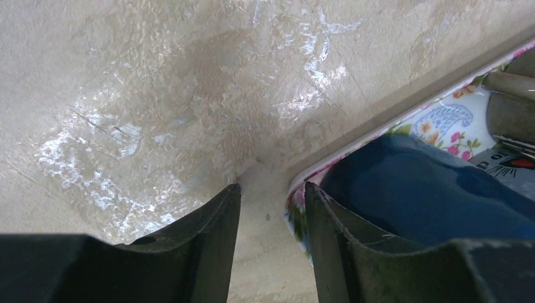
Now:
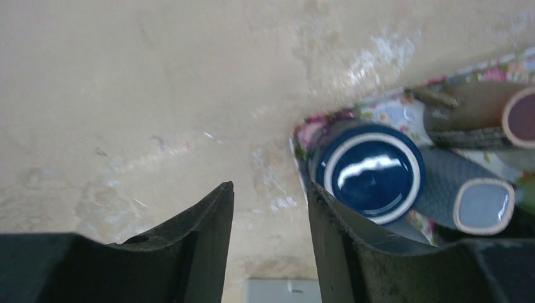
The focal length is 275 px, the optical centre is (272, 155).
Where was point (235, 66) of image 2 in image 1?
out of view
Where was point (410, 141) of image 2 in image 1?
moved
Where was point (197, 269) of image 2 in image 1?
on the gripper
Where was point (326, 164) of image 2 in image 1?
moved
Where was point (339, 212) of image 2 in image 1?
on the gripper
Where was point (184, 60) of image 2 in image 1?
out of view
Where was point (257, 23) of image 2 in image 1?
out of view
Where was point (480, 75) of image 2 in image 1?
out of view
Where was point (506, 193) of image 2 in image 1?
out of view
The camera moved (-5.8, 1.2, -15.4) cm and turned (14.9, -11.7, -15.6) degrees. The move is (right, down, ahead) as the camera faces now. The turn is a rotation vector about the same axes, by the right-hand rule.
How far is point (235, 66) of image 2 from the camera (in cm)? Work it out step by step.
Match in image 1: out of view, so can't triangulate
Depth by eye ~ 27.9 cm
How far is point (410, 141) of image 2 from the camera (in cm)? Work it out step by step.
Match in image 1: it moved, so can't triangulate
Depth by eye ~ 20.4 cm
